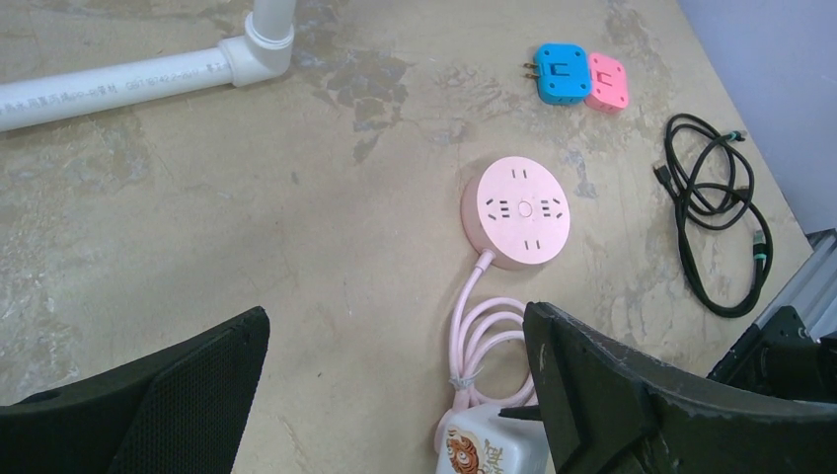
Suppose a grasp at the current spot misses the pink plug at (608, 98). Seen from the camera, which side of the pink plug at (608, 98) did the empty grasp land on, left or right? -> Left.
In the unaltered camera image, is the round pink socket to the right or left of the gripper? -> Right.
From the wrist camera's view, on which side of the gripper, left or right, could another object sit while sharing the pink plug at (608, 98)'s side? -> Right.
Which way should the gripper drift, right or left, to steer clear of the blue plug at (562, 69)? -> Left.
Sweeping upward from the bottom border of the picture, would the blue plug at (562, 69) be reached after the round pink socket? -> Yes.
When a scanner sweeps this picture from top to bottom, does it reach the round pink socket later than the blue plug at (562, 69)? -> Yes.
